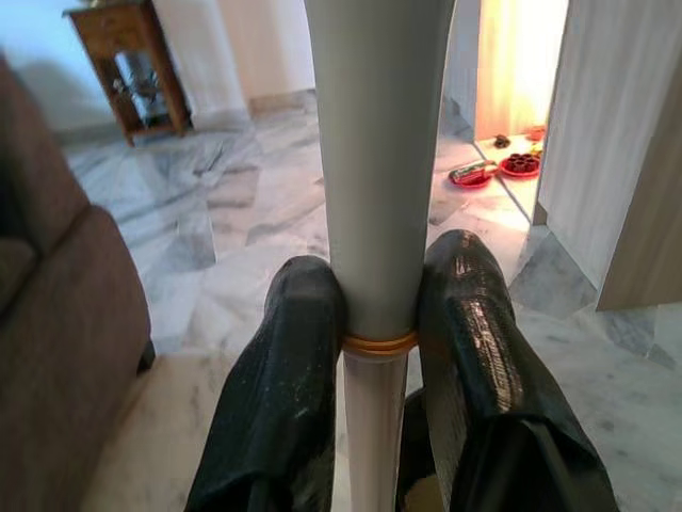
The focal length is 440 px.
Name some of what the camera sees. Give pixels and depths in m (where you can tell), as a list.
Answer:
- wooden side table [128, 60]
- broom handle [379, 181]: 0.076 m

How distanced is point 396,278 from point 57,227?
95.8cm

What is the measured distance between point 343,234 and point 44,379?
92.8 centimetres

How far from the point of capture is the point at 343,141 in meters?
0.075

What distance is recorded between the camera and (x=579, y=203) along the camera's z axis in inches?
43.68

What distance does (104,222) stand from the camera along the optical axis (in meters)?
0.941

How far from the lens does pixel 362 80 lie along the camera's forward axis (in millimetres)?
68

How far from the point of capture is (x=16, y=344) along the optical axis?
77.3 centimetres

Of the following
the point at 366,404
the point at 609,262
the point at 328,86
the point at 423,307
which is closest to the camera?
the point at 328,86

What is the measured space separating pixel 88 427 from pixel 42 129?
590mm

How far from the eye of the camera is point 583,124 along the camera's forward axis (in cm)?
103.8

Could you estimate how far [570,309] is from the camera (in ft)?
3.617

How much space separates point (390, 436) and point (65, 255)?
0.919m

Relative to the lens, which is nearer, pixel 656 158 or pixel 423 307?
pixel 423 307

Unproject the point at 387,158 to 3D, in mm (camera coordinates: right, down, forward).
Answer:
(7, -16, 74)

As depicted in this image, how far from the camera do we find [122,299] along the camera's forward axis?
97.3cm

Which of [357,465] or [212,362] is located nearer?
[357,465]

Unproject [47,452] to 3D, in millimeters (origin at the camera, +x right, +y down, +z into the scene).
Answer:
(-538, 359, 789)
